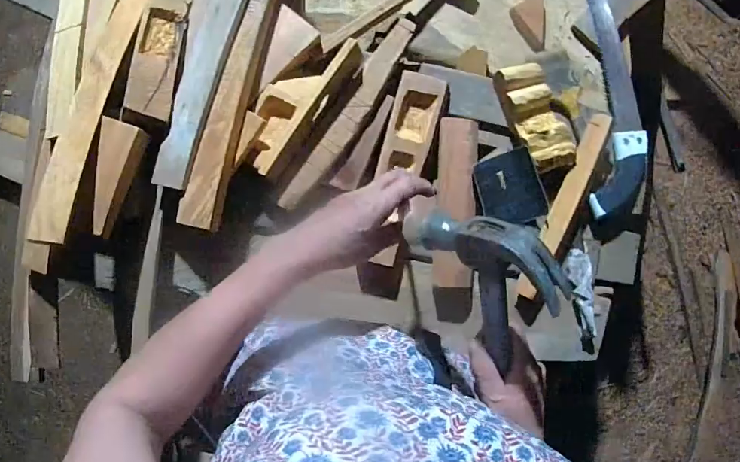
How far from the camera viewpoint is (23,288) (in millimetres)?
555

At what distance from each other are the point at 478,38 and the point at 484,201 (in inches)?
10.91

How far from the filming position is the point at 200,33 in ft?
1.785

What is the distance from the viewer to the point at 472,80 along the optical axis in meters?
0.629

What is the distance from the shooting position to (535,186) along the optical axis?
614 mm

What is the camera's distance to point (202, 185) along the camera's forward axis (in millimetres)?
510

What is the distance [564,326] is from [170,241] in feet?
1.867

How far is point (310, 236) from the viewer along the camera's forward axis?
0.387 metres

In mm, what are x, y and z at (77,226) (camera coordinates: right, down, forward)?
(-436, -7, 592)

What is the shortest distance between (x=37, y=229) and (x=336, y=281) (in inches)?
15.08

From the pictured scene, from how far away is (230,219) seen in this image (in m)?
0.588

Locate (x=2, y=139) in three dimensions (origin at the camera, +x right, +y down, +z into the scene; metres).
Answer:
(-1.194, -0.299, 1.139)

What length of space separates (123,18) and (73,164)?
252mm

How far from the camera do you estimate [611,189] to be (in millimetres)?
608

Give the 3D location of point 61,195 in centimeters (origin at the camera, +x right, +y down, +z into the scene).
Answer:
(-35.1, -4.1, 44.2)

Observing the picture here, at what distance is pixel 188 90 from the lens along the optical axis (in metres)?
0.528
